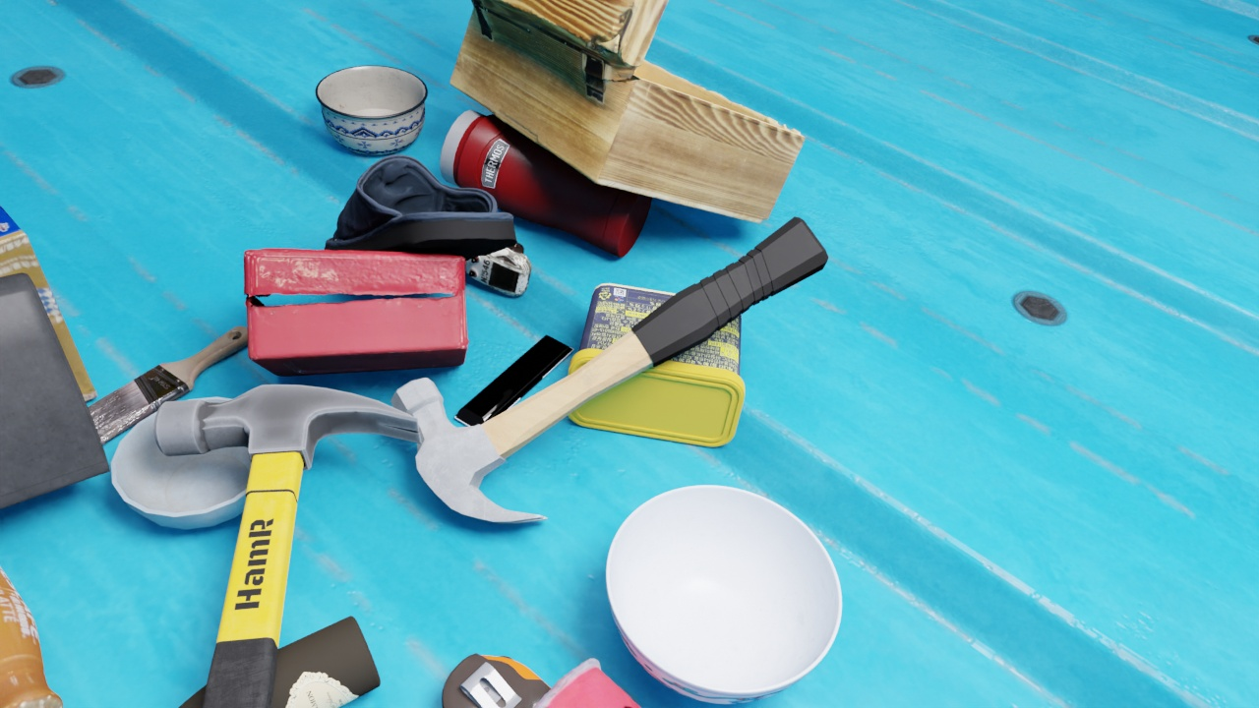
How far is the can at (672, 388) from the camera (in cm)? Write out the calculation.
Opposite edges: (569, 365), (739, 365)
Actual size parallel to the image plane ≈ 13.9 cm
Apparent size = 739 - 569 = 170 px
Focal length ≈ 900 px
Distance = focal length * actual size / apparent size = 900 * 13.9 / 170 = 73.6 cm
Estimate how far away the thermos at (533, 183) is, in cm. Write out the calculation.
Opposite edges: (446, 135), (638, 237)
Actual size parallel to the image plane ≈ 21.7 cm
Apparent size = sqrt((638 - 446)^2 + (237 - 135)^2) = 217 px
Distance = focal length * actual size / apparent size = 900 * 21.7 / 217 = 90.0 cm
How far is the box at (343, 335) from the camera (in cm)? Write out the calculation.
Opposite edges: (246, 311), (466, 312)
Actual size parallel to the image plane ≈ 16.7 cm
Apparent size = sqrt((466 - 246)^2 + (312 - 311)^2) = 220 px
Distance = focal length * actual size / apparent size = 900 * 16.7 / 220 = 68.3 cm
